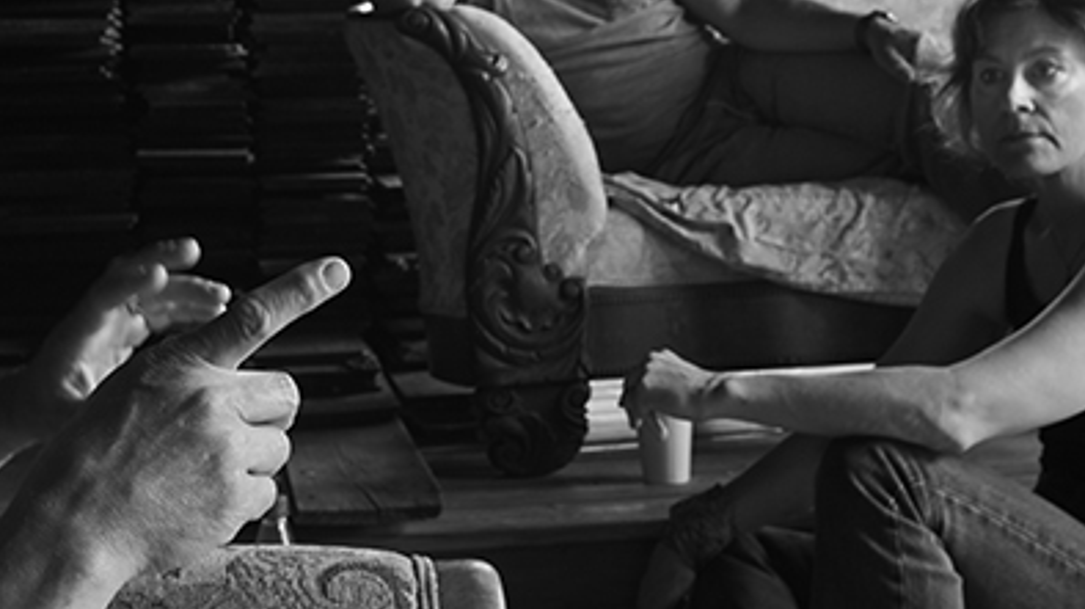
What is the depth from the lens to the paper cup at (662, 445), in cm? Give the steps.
Opposite edges: (663, 414), (663, 487)
True span across the line of sight ≈ 13.9 cm
Span in the image = 487 - 414 = 73 px
Focal length ≈ 1760 px
Distance from the camera = focal length * true span / span in the image = 1760 * 13.9 / 73 = 335.1 cm
